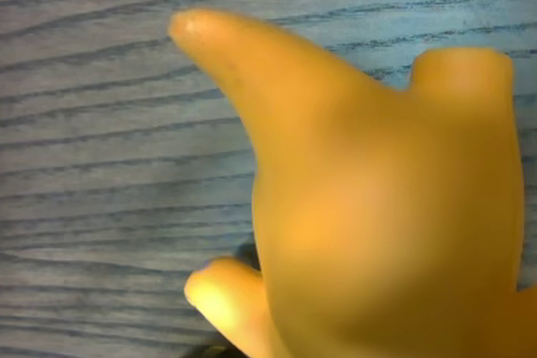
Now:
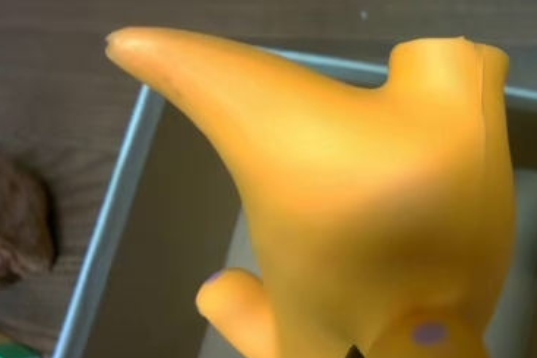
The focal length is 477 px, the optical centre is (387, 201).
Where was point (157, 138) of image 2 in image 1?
out of view
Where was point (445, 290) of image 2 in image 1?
moved
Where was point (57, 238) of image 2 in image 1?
out of view
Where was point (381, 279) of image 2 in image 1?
moved
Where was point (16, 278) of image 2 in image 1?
out of view
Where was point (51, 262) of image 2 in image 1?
out of view
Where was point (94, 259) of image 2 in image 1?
out of view
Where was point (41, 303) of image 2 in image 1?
out of view
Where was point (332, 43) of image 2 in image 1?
out of view
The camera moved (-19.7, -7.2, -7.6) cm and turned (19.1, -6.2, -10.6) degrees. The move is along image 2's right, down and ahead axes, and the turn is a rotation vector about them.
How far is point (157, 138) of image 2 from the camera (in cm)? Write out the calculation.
Same point in image 1: out of view, so can't triangulate
Depth ≈ 21.0 cm
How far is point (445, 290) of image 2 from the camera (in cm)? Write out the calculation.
Same point in image 1: it moved, so can't triangulate
Depth ≈ 8.8 cm
